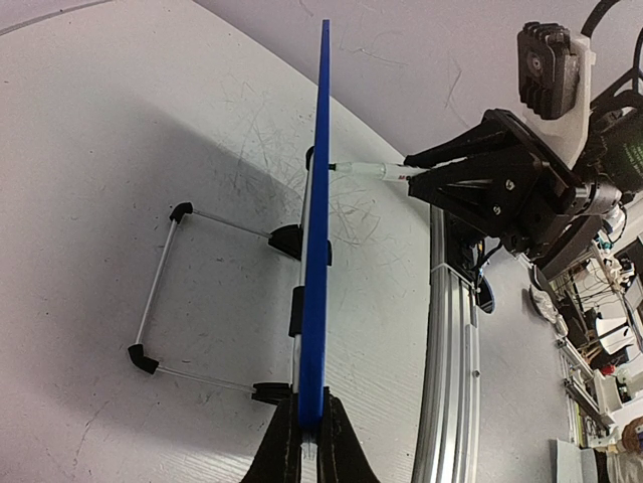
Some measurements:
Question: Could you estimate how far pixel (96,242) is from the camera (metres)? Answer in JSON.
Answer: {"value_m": 0.245}

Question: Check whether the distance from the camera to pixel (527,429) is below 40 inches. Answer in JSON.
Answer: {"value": true}

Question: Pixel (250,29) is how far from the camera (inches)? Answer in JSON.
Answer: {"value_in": 24.5}

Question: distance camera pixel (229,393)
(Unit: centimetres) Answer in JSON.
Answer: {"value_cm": 24.6}

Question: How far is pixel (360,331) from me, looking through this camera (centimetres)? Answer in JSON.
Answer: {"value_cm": 36.2}

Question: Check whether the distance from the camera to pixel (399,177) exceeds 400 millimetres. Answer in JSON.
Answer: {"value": false}

